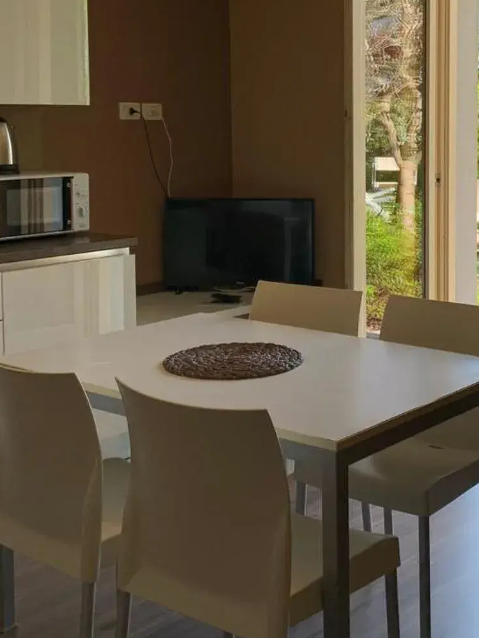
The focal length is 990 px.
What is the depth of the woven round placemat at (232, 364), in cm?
251.4
